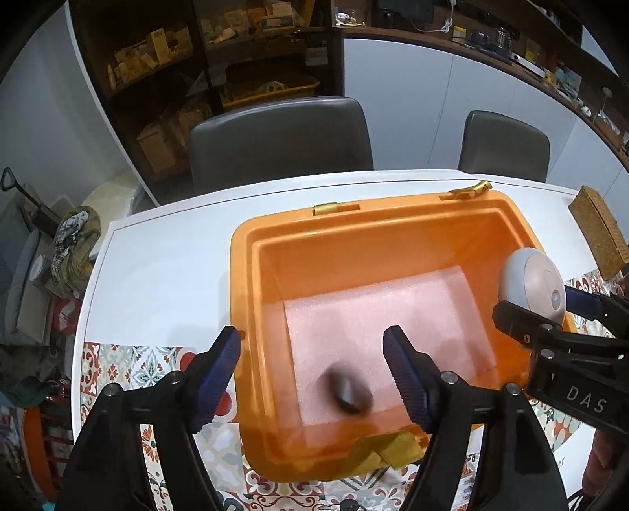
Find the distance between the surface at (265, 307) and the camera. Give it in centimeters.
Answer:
Approximately 18.4 cm.
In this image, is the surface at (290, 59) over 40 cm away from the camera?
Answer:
Yes
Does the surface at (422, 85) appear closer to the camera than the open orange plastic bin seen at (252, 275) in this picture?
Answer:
No
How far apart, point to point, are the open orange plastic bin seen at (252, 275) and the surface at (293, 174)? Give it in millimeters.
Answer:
It comes to 362 mm.
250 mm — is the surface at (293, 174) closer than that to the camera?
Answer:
No
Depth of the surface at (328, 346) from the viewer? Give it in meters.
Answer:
Close to 0.271 m.
